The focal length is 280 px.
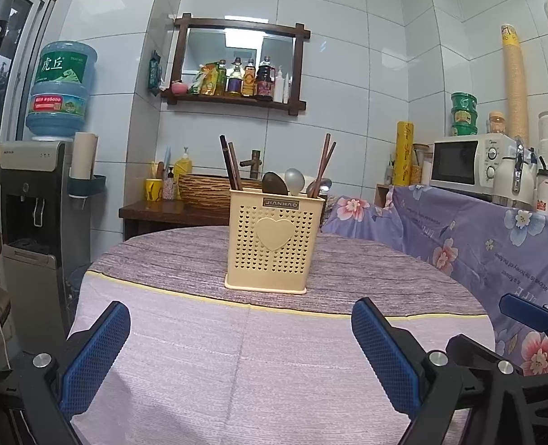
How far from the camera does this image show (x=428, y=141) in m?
1.335

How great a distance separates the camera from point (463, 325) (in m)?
0.342

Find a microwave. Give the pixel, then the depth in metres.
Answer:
(466, 162), 0.950 metres

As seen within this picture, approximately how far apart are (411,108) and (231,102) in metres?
1.101

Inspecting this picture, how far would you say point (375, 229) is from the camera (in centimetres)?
106.3

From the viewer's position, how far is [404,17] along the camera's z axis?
1.373m

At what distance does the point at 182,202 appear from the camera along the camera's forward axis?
1222 millimetres

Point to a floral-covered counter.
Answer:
[487, 244]

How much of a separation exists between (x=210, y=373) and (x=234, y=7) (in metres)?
1.755

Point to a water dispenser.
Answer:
(45, 200)

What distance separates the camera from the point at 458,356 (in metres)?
0.118

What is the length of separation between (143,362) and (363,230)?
96.7cm

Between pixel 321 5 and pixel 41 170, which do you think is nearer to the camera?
pixel 41 170

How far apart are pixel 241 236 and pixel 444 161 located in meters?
1.148

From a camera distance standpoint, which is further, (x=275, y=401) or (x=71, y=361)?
(x=275, y=401)

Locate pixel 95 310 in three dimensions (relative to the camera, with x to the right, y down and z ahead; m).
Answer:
(-0.219, 0.112, 0.281)

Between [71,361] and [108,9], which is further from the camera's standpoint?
[108,9]

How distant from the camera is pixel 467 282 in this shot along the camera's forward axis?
74.0cm

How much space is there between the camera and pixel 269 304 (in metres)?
0.386

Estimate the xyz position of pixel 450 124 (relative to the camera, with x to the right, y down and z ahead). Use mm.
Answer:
(937, -501, 1162)

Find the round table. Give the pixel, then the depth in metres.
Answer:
[240, 371], 0.235 metres

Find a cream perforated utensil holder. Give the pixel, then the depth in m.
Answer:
(273, 242), 0.411 m
